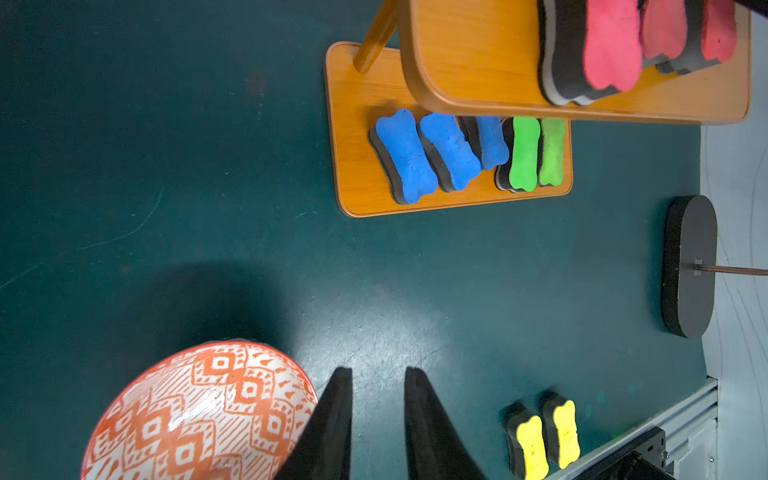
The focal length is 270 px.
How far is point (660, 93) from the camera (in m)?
0.158
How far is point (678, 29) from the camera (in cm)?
12.4
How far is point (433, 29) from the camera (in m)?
0.098
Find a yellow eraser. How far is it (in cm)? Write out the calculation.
Location: (526, 455)
Endpoints: (508, 447), (543, 442)
Span in the image = sqrt((543 - 508)^2 + (447 - 442)^2) = 35 px
Actual span ≈ 4.0 cm
Depth = focal length * actual span / span in the image = 270 * 4.0 / 35 = 30.9 cm
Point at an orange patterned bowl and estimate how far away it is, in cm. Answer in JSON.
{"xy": [212, 417], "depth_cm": 18.8}
